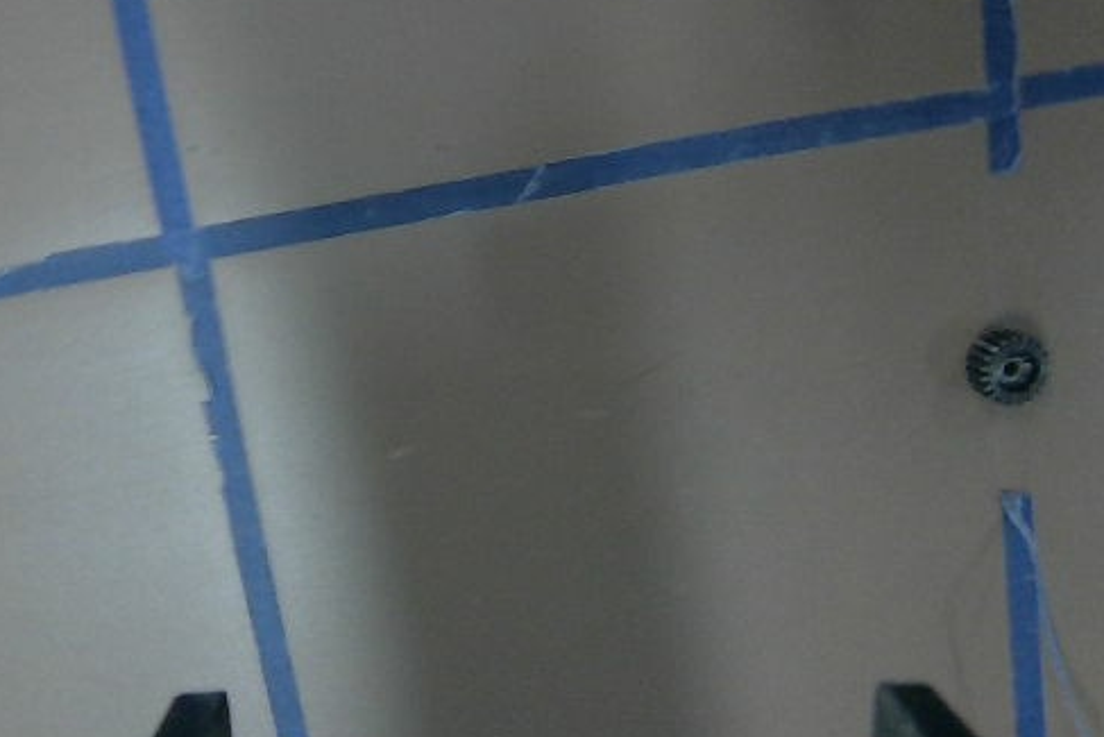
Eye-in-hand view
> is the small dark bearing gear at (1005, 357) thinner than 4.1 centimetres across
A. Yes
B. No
A
